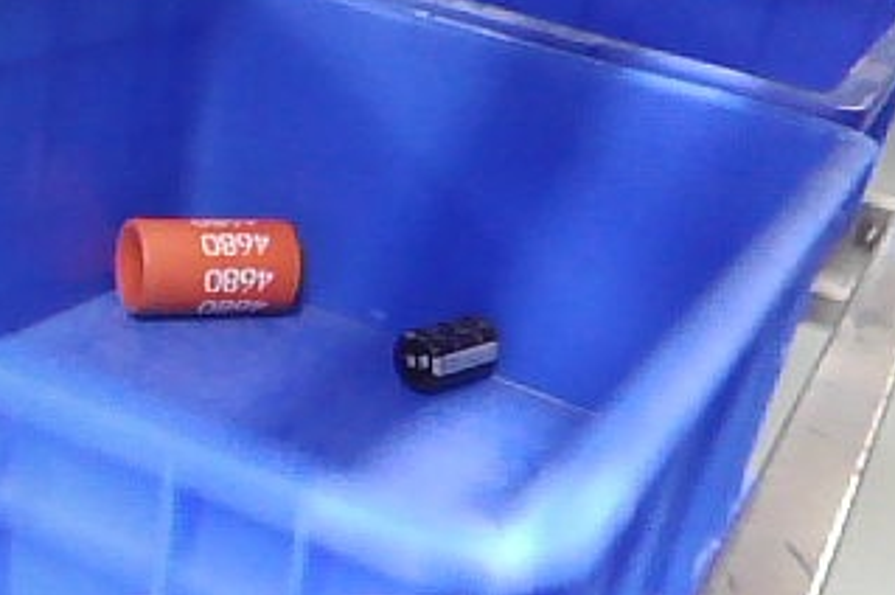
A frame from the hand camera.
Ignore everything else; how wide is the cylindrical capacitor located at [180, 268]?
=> I'd put it at 4.2 cm.
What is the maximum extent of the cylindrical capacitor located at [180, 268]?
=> around 8.7 cm
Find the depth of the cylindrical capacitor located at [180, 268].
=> Its depth is about 62.0 cm.
